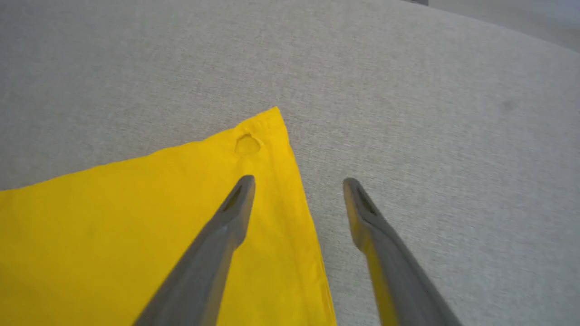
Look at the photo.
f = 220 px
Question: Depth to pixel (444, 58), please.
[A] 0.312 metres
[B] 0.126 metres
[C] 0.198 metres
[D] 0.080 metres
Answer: C

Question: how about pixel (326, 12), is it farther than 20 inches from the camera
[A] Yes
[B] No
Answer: B

